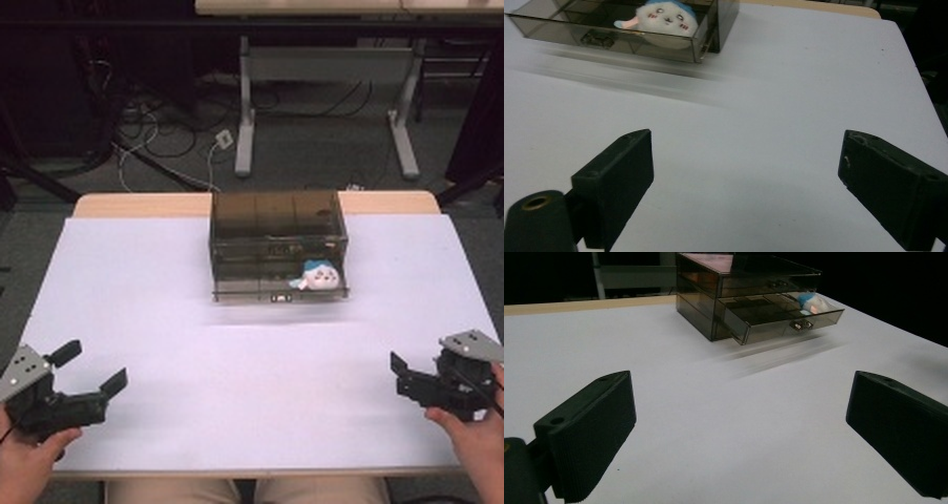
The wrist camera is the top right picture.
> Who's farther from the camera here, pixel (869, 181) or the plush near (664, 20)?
the plush near (664, 20)
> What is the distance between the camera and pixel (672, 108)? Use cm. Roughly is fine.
24 centimetres
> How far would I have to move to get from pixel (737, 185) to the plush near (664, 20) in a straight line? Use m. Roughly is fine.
0.18 metres
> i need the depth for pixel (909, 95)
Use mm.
253 millimetres
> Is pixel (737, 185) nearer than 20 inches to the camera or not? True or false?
true
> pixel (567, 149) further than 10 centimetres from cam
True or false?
true
